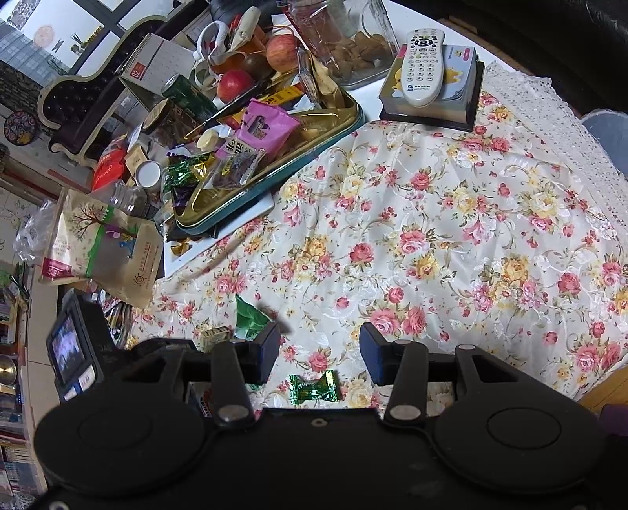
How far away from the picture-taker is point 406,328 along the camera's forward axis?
0.888 feet

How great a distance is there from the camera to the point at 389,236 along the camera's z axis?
0.308 metres

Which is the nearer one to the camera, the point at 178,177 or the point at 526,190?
the point at 526,190

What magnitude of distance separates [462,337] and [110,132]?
10.315ft

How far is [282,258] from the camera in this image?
14.20 inches

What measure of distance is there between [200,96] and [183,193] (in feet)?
0.865

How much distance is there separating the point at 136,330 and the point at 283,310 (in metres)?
0.298

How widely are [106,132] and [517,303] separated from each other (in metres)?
3.110

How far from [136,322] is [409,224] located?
0.452 m

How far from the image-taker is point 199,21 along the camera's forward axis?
1.459 meters

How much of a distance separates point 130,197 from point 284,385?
43.2 centimetres

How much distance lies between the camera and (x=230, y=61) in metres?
0.541

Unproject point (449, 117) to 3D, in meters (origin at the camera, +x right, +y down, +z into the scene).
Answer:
(0.158, -0.172, 0.307)

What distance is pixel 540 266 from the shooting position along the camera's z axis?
8.83 inches

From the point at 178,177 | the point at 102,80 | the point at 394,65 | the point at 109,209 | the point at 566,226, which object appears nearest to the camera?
the point at 566,226

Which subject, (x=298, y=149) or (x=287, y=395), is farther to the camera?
(x=298, y=149)

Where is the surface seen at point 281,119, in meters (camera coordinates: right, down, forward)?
(-0.052, -0.182, 0.354)

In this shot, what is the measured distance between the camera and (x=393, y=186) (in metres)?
0.319

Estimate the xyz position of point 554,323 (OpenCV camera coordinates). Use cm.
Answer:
(21.6, 6.1, 20.3)

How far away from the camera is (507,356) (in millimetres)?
217

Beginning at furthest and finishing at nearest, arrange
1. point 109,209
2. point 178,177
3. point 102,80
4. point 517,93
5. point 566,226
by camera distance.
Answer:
point 102,80, point 109,209, point 178,177, point 517,93, point 566,226

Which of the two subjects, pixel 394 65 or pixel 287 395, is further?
pixel 394 65

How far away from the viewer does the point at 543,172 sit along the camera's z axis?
9.32 inches
